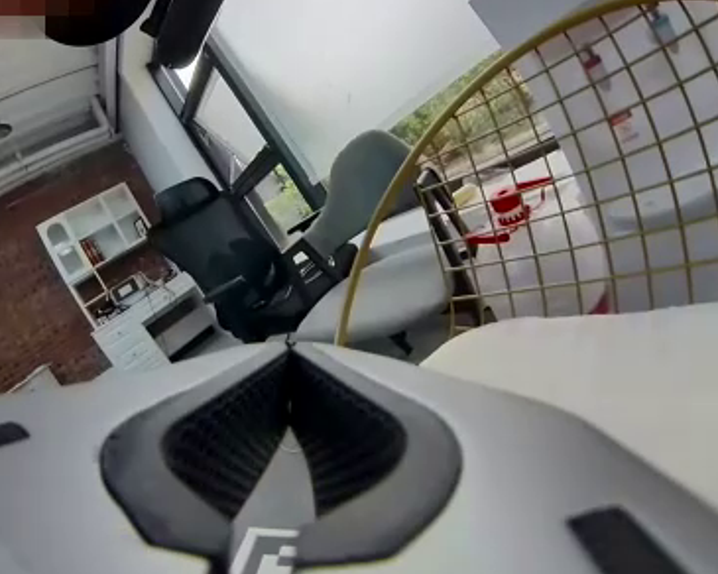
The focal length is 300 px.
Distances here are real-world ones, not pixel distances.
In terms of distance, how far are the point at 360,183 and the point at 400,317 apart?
0.49m

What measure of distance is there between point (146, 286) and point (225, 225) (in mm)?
1514

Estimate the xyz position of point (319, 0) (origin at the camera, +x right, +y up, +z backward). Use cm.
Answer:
(-10.7, 119.5, -87.4)

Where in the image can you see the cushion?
(654, 392)

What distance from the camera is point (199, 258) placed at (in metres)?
1.16

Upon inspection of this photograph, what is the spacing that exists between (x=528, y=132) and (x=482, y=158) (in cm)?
25.1

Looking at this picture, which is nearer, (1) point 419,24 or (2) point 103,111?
(1) point 419,24

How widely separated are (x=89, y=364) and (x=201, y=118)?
102.99 inches

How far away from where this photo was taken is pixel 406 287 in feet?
2.15

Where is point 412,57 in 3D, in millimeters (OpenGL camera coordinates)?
(248, 848, -926)

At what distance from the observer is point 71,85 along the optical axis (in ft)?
4.74

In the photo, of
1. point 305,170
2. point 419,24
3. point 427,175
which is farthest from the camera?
point 305,170

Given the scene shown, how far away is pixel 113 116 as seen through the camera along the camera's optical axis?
205.5cm

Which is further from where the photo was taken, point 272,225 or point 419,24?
point 272,225

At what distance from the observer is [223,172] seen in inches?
83.17

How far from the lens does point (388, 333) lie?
59.2 cm

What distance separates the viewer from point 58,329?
79.58 inches

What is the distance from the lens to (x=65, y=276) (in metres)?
1.88
